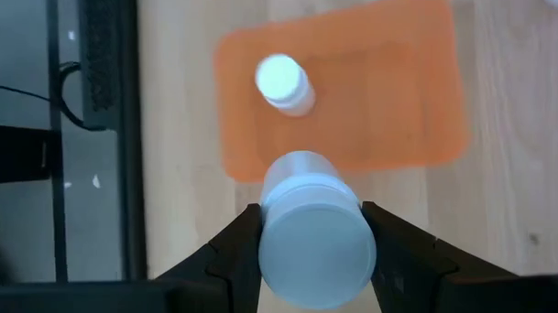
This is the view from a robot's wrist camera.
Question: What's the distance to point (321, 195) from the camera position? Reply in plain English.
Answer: It's about 8.0 cm away.

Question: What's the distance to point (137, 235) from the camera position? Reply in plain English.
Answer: It's about 32.3 cm away.

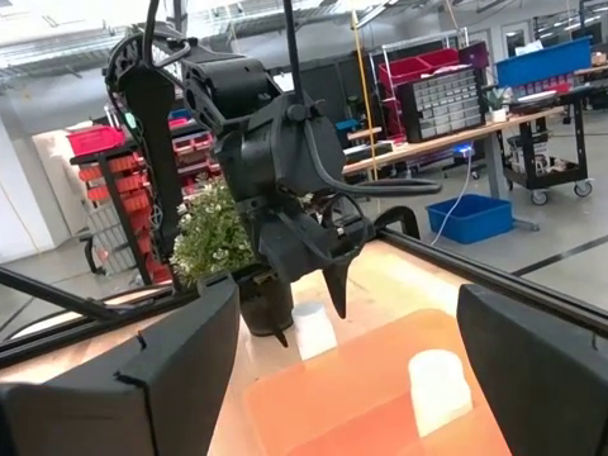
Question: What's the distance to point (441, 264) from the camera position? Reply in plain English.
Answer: It's about 60.6 cm away.

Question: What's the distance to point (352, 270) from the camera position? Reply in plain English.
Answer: It's about 68.2 cm away.

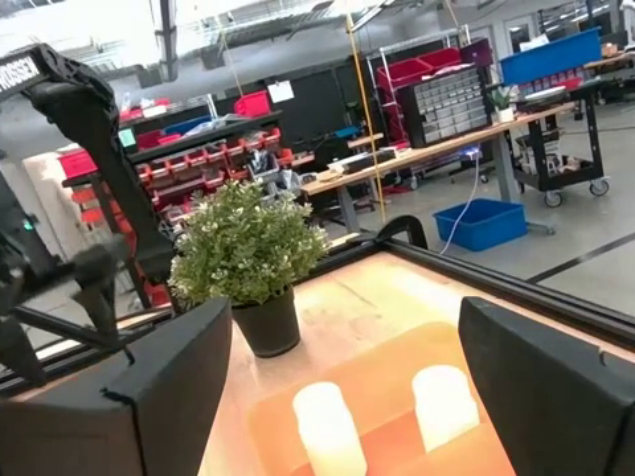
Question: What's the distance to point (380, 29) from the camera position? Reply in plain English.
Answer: It's about 472.4 cm away.

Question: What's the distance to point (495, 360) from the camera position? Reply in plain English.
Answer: It's about 8.9 cm away.

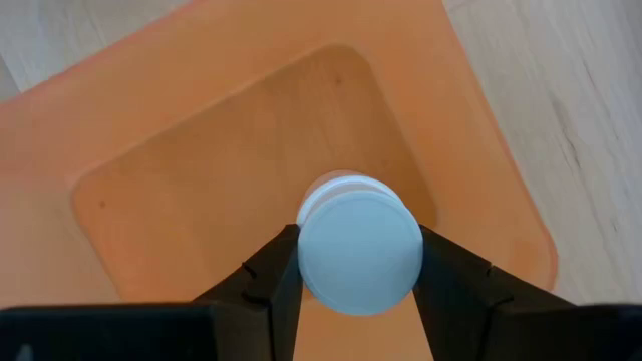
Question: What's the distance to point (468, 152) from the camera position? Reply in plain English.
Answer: It's about 16.0 cm away.

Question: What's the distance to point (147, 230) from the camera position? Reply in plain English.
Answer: It's about 16.3 cm away.

